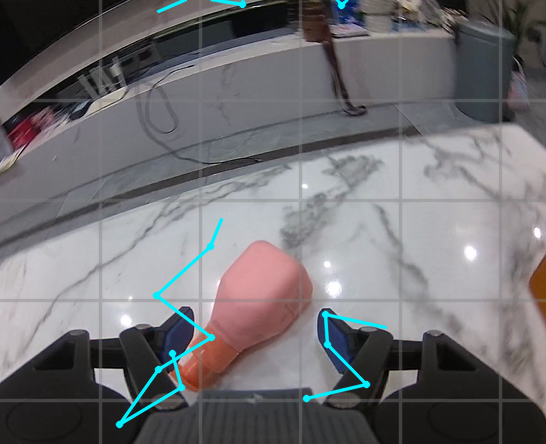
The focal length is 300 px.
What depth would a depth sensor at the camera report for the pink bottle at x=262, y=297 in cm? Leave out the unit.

16.3

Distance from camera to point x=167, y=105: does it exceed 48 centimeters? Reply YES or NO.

YES

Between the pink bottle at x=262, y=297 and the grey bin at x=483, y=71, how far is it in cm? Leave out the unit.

122.4

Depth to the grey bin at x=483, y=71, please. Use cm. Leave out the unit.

83.6

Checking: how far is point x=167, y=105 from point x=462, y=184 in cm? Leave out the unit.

110.6

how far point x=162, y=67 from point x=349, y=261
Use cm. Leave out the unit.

133.5

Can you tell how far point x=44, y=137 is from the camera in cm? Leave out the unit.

113.8

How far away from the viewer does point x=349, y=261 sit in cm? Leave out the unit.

21.5

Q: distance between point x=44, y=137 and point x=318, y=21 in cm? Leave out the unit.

134.0

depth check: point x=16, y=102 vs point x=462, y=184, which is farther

point x=16, y=102

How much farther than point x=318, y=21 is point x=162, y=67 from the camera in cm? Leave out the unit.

25.4

